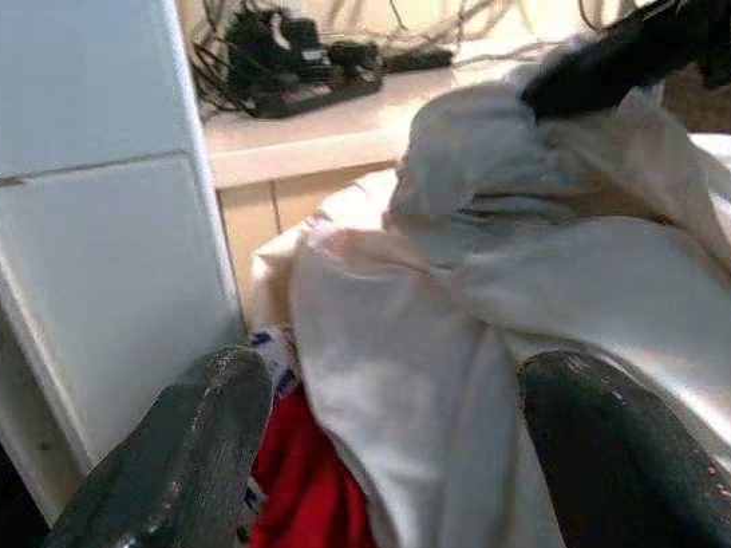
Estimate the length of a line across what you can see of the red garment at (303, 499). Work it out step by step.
Real size ≈ 5.4 cm
Edge pixels: (257, 516), (355, 481)
Size in the image = sqrt((355 - 257)^2 + (516 - 481)^2) = 104 px
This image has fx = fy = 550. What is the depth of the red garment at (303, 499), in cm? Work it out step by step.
Depth = focal length * real size / size in the image = 550 * 5.4 / 104 = 28.6 cm
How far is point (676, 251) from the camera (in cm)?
23.2
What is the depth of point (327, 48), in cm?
84.0
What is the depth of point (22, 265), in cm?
33.7
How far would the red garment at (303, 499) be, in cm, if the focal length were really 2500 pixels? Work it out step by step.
Depth = focal length * real size / size in the image = 2500 * 5.4 / 104 = 129.8 cm
